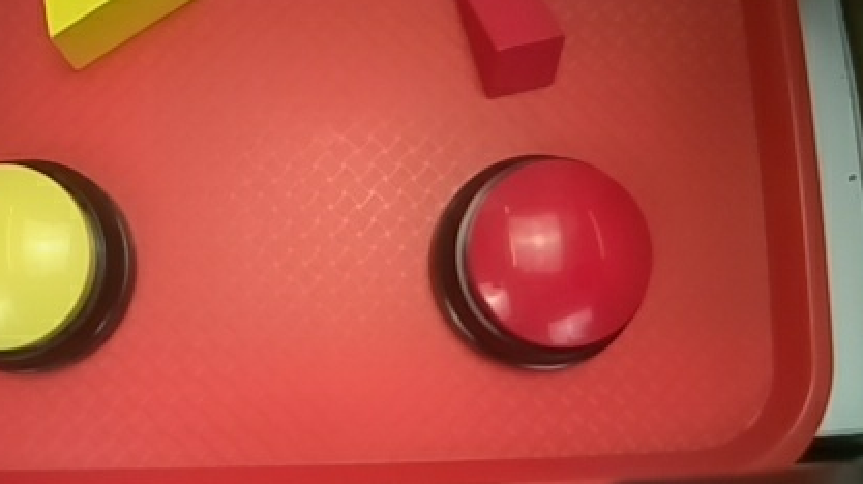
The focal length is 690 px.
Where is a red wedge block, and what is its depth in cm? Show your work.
Pixel: (506, 21)
Endpoints: (467, 34), (548, 7)
Size in pixels = sqrt((548 - 467)^2 + (34 - 7)^2) = 85 px
Real size ≈ 3.3 cm
Distance from the camera = focal length * real size / size in pixels = 690 * 3.3 / 85 = 26.8 cm
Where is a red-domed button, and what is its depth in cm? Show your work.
Pixel: (553, 255)
Endpoints: (481, 186), (623, 328)
Size in pixels = sqrt((623 - 481)^2 + (328 - 186)^2) = 201 px
Real size ≈ 7.6 cm
Distance from the camera = focal length * real size / size in pixels = 690 * 7.6 / 201 = 26.1 cm
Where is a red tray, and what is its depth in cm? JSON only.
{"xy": [307, 439], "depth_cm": 28.1}
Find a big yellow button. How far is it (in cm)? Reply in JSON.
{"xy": [5, 259], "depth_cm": 25.1}
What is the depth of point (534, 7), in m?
0.27
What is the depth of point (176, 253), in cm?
28.4
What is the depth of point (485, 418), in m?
0.28
